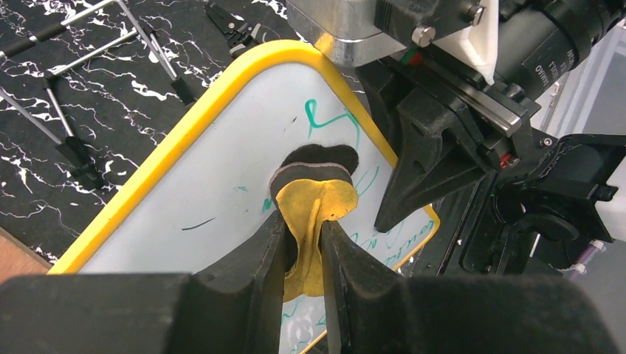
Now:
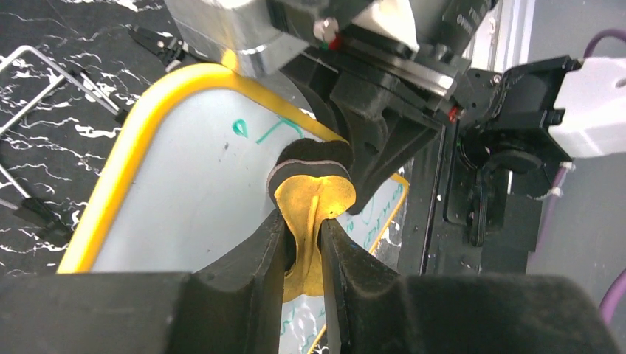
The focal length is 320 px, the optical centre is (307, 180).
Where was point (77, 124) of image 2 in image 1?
[134, 80]
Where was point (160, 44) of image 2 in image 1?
[231, 25]
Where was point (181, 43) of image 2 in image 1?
[251, 30]
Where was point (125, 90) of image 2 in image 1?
[187, 60]
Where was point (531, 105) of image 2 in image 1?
[582, 176]
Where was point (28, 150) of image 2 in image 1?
[83, 92]
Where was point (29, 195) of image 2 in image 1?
[72, 134]
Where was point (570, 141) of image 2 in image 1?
[615, 220]
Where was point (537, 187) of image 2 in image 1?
[561, 258]
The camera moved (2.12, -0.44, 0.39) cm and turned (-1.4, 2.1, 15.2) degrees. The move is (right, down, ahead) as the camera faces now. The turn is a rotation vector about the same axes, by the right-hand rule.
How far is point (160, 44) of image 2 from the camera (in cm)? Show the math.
Match in image 1: (231, 25)
Lens distortion: small
Without the rotation = (231, 25) rotated by (1.4, -2.1, -15.2) degrees = (178, 41)
Shift in x = 178 - 160 = 18 px
Pixels from centre = 178 - 307 = -129 px
Depth = (focal length × move right - pixels from centre × move ahead) / shift = (320 × 2.12 - (-129) × 0.39) / 18 = (678.4 - (-50.31)) / 18 = 728.71 / 18 = 40.5 cm
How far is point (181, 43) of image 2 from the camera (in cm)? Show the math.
Match in image 1: (251, 30)
Lens distortion: small
Without the rotation = (251, 30) rotated by (1.4, -2.1, -15.2) degrees = (199, 41)
Shift in x = 199 - 181 = 18 px
Pixels from centre = 199 - 307 = -108 px
Depth = (focal length × move right - pixels from centre × move ahead) / shift = (320 × 2.12 - (-108) × 0.39) / 18 = (678.4 - (-42.12)) / 18 = 720.52 / 18 = 40.0 cm
